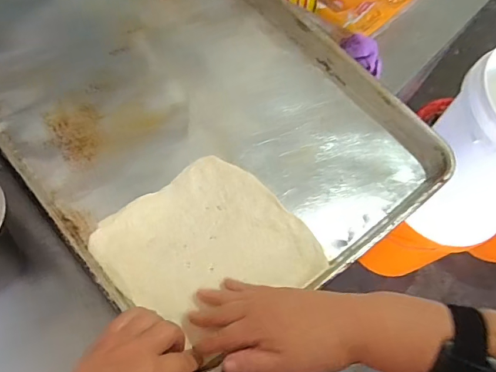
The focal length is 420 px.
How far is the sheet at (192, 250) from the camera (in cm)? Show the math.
Endpoints: (128, 300), (281, 202)
Physical size ≈ 18.9 cm
Size in the image = √((281 − 128)² + (300 − 202)²) = 182 px
Distance = focal length × physical size / size in the image = 420 × 18.9 / 182 = 43.6 cm
